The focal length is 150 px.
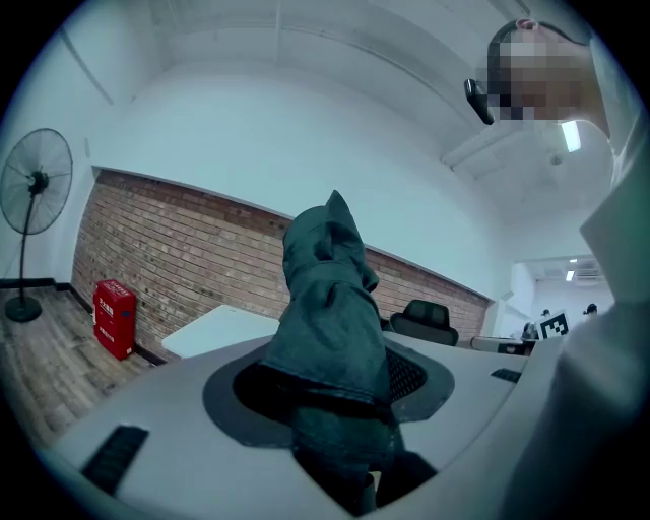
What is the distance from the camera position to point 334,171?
38.57 inches

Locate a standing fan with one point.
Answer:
(36, 184)

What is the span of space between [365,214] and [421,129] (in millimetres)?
1497

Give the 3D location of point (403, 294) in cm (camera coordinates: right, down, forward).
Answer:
(66.7, 30.2, 122.8)

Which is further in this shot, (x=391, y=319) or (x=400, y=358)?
(x=391, y=319)

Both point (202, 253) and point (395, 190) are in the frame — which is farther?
point (395, 190)

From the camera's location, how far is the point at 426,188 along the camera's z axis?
120.9 centimetres

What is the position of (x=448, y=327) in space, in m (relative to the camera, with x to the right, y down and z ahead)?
(0.823, 0.463, 0.826)

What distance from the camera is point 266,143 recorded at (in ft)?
2.846

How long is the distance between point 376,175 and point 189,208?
1.396 m

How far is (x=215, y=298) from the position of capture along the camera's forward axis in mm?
858

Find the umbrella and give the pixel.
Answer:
[331, 305]

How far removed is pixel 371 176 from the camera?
1.055m

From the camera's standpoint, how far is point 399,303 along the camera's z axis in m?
1.213

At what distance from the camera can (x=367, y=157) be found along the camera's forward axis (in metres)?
1.058

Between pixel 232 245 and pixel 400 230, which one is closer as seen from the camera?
pixel 232 245

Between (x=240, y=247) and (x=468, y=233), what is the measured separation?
7.332 ft

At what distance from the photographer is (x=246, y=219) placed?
0.945m

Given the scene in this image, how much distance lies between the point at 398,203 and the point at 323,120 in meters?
0.909
